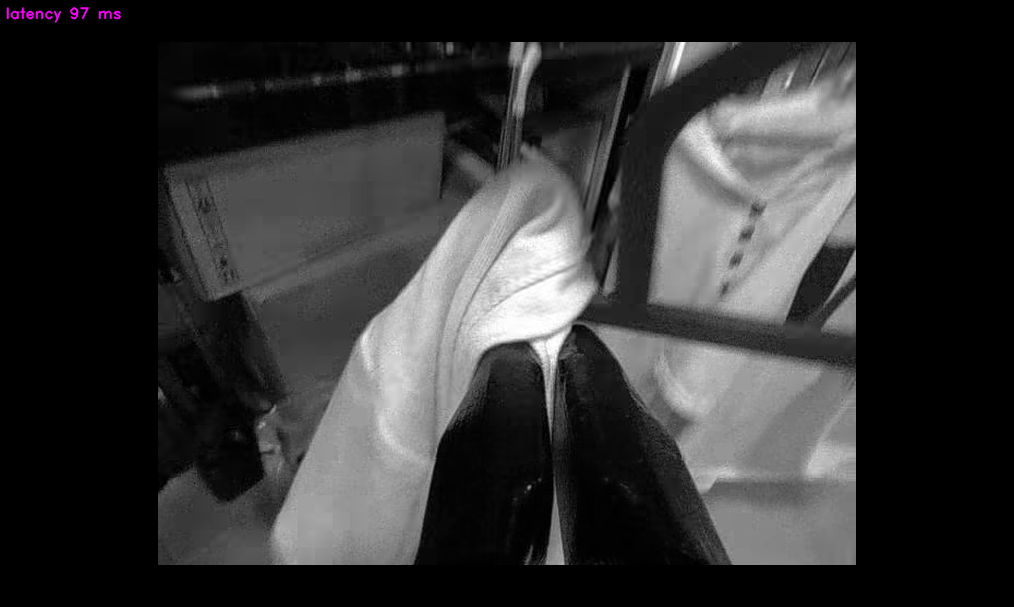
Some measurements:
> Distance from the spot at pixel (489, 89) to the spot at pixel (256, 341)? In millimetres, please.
642
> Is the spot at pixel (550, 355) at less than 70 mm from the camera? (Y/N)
N
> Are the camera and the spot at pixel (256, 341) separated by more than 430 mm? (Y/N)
Y
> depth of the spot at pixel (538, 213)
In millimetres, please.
101
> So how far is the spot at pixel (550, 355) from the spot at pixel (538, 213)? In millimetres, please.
35
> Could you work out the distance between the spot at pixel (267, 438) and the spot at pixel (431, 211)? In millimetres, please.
565
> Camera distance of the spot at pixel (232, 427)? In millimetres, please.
893
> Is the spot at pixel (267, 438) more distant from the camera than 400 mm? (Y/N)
Y
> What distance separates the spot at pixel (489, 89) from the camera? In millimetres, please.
871
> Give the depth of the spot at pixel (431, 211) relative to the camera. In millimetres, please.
937
